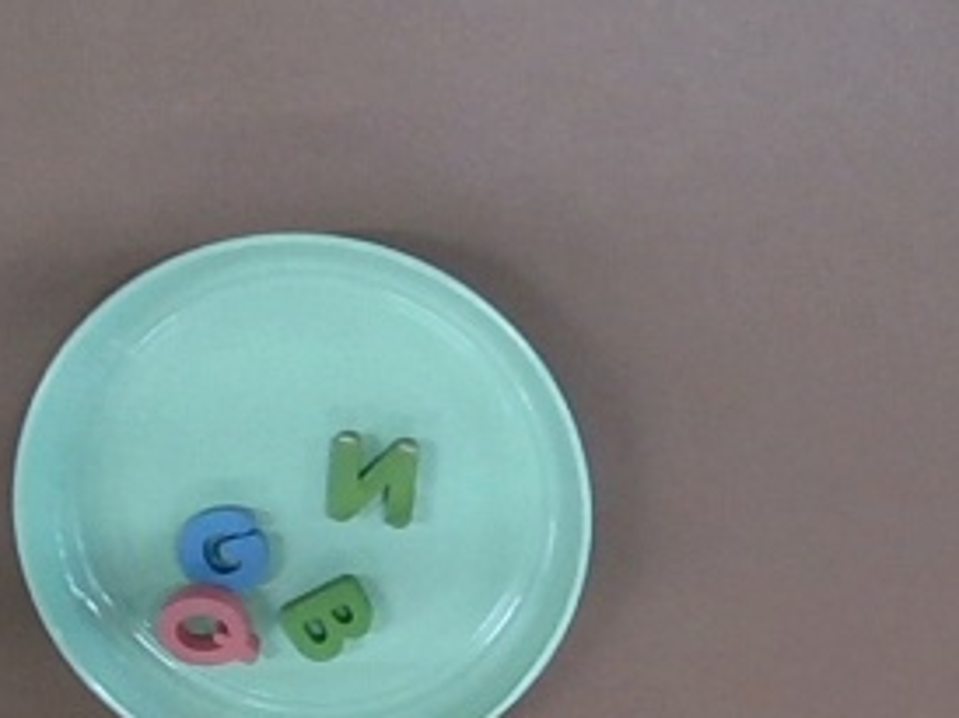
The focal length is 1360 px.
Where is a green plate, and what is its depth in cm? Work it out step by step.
Pixel: (208, 387)
Edges: (15, 507), (589, 507)
Span in pixels = 589 − 15 = 574 px
Real span ≈ 19.7 cm
Distance from the camera = focal length × real span ÷ span in pixels = 1360 × 19.7 ÷ 574 = 46.7 cm
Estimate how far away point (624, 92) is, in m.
0.460
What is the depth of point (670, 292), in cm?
48.0
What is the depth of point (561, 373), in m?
0.485
